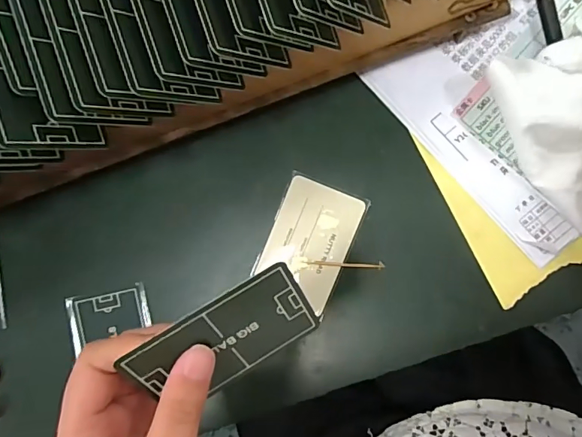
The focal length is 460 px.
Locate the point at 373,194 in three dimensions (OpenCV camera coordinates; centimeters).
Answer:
(5.6, -1.6, 30.4)

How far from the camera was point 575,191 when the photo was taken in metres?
0.268

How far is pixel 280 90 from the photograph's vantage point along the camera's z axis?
11.88 inches

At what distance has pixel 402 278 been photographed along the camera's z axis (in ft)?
0.985

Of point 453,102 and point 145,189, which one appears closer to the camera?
point 453,102

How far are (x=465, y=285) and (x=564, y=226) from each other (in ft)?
0.237

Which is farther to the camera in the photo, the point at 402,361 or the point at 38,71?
the point at 402,361

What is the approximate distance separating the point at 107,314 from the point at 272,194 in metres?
0.148

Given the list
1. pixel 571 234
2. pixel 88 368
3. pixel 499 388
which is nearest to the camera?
pixel 88 368

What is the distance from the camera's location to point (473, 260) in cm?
28.8

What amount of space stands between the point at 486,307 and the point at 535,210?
2.75 inches

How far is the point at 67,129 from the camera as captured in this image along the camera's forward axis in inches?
10.16

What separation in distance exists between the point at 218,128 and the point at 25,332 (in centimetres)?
20.9

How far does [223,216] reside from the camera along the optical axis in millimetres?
328

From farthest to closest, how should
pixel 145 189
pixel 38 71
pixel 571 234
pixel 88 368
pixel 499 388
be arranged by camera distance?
pixel 499 388 > pixel 145 189 > pixel 571 234 > pixel 38 71 > pixel 88 368

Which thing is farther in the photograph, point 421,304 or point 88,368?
point 421,304

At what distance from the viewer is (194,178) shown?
33.3cm

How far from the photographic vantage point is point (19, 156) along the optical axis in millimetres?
262

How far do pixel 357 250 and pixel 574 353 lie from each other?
87.6cm

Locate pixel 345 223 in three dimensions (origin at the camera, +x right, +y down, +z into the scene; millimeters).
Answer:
(38, 3, 306)

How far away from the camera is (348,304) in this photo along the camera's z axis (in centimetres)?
30.6

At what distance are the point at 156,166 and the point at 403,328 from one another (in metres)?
0.206

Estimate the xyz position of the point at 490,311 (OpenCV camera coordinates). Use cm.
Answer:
(13.2, 6.1, 28.4)
